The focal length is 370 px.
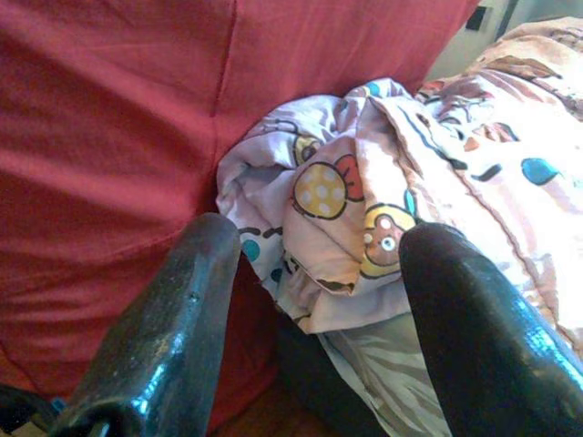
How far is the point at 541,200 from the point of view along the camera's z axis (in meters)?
0.429

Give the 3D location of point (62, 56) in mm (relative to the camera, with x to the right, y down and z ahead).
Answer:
(-143, -100, 223)

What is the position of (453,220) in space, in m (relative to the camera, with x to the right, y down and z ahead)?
(0.158, 0.001, 0.360)

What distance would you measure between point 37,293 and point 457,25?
779 mm

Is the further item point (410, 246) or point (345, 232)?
point (345, 232)

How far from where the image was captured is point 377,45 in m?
0.536

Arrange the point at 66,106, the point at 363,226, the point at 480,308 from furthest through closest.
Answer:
the point at 363,226 → the point at 66,106 → the point at 480,308

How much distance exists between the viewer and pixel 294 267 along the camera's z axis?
0.434 metres

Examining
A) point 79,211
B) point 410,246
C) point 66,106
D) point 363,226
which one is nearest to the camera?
point 410,246

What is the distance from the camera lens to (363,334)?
42.3 centimetres

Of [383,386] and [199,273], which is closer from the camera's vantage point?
[199,273]

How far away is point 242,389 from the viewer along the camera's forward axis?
0.654m

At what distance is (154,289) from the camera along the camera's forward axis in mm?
67

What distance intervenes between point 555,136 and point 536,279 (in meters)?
0.371

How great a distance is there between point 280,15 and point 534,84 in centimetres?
70.9

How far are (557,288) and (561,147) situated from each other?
290 millimetres

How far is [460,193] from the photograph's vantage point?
0.381 metres

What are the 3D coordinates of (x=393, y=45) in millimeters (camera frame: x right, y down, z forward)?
(156, -273, 568)

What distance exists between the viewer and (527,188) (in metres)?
0.428

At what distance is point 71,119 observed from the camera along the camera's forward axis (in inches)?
10.03

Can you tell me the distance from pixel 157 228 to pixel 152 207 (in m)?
0.031

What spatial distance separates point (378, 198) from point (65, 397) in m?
0.440

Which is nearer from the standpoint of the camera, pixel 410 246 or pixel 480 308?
pixel 480 308
